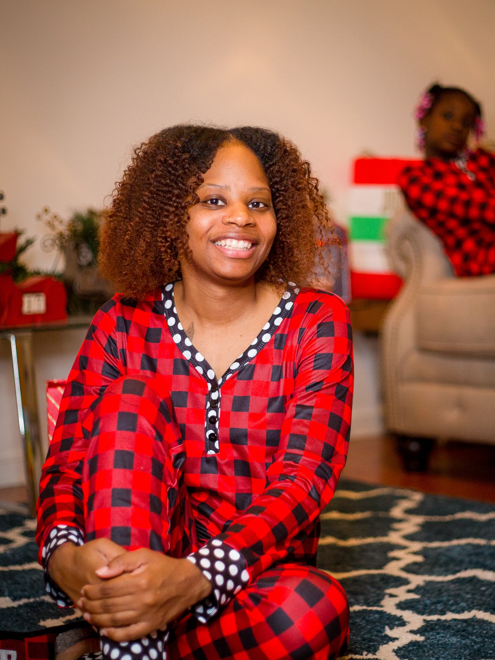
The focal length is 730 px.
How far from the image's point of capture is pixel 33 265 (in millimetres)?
2467

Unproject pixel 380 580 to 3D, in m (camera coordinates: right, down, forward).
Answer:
(0.28, 0.53, 1.54)

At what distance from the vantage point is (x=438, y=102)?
285 centimetres

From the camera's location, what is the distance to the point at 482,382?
92.4 inches

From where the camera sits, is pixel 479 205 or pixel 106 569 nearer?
pixel 106 569

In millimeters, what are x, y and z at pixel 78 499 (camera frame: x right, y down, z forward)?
(-236, 237, 1021)

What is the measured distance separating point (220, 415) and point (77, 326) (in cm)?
109

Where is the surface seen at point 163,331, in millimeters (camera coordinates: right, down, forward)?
(-135, 2, 1179)

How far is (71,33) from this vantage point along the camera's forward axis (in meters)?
2.45

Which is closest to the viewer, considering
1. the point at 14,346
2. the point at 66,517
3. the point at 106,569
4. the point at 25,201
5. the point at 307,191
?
the point at 106,569

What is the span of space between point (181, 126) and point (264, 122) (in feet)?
5.86

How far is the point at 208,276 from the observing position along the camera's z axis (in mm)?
1186

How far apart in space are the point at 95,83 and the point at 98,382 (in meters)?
1.69

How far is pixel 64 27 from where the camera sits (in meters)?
2.43

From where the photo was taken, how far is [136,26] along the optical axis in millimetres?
2594

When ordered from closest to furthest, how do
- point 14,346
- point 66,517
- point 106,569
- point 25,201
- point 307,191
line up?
point 106,569, point 66,517, point 307,191, point 14,346, point 25,201

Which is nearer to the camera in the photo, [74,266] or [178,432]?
[178,432]

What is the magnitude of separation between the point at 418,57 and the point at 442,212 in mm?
1315

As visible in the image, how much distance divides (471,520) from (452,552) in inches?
10.7

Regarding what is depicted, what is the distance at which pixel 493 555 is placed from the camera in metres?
1.67

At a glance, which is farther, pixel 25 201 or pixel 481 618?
pixel 25 201

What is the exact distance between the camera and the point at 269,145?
1.22m

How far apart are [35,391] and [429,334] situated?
4.17ft
